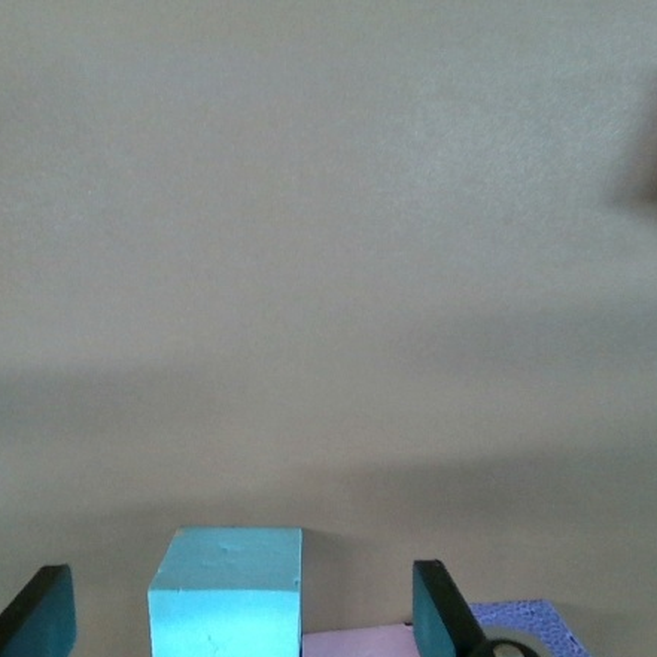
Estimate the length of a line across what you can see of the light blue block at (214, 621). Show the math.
Real span ≈ 6.2 cm
Edge pixels: (149, 621), (301, 621)
Span in the image = 301 − 149 = 152 px
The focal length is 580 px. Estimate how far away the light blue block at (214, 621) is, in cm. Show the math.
Depth = focal length × real span / span in the image = 580 × 6.2 / 152 = 23.7 cm
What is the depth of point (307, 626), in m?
0.30
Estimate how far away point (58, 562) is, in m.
0.30
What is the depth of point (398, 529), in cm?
28.7
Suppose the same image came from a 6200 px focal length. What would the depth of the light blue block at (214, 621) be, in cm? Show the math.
Depth = focal length × real span / span in the image = 6200 × 6.2 / 152 = 252.9 cm
